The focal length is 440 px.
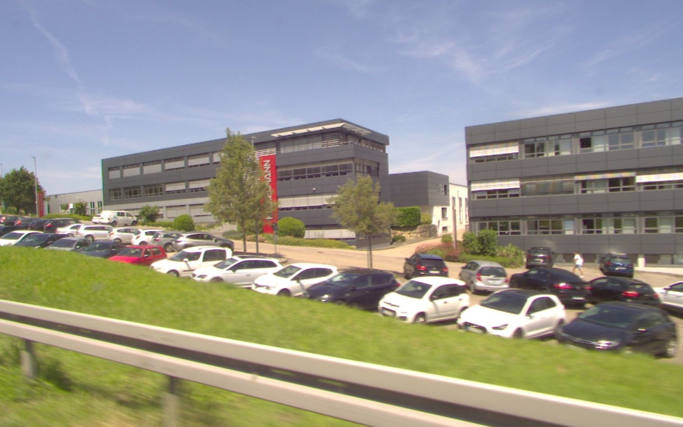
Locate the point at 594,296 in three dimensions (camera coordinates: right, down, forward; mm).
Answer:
(11363, 3597, 20412)

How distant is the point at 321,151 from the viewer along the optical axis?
49.6 metres

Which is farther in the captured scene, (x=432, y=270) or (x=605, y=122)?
(x=605, y=122)

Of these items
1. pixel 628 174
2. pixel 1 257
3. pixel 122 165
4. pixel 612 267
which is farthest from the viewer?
pixel 122 165

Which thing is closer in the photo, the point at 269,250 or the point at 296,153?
the point at 269,250

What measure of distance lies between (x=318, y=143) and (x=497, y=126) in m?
21.6

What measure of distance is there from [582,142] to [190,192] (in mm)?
49774

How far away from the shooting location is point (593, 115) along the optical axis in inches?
1464

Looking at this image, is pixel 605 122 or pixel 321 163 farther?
pixel 321 163

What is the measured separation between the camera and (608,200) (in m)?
36.7

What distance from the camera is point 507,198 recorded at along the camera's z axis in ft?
143

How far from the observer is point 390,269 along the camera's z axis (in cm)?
3042

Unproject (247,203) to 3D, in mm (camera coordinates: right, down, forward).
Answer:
(-6232, -627, 28843)

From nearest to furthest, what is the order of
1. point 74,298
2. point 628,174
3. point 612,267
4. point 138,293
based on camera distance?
point 74,298
point 138,293
point 612,267
point 628,174

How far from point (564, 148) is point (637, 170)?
5.43m

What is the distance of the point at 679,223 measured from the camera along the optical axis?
42473 millimetres

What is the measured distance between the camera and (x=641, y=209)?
1408 inches

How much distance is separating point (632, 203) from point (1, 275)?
133ft

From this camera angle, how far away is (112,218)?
55.8 m

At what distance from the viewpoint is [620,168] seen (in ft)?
119

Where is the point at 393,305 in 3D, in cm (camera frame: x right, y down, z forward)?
(176, 299, 1503)

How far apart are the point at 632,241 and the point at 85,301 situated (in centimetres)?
3926

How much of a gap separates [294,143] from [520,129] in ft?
88.3
